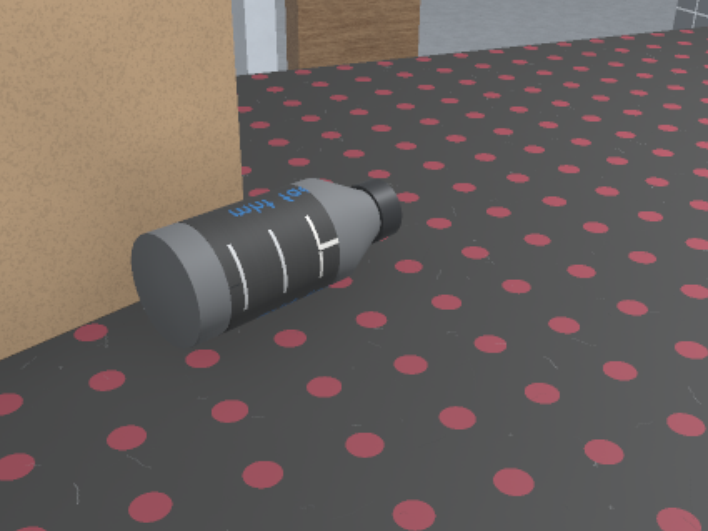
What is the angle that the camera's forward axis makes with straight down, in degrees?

62°.

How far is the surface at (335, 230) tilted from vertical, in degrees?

28°.

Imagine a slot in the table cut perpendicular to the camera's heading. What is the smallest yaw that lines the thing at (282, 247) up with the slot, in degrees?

43°.

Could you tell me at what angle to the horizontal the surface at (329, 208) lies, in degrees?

39°.

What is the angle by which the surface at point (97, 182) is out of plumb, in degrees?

0°.

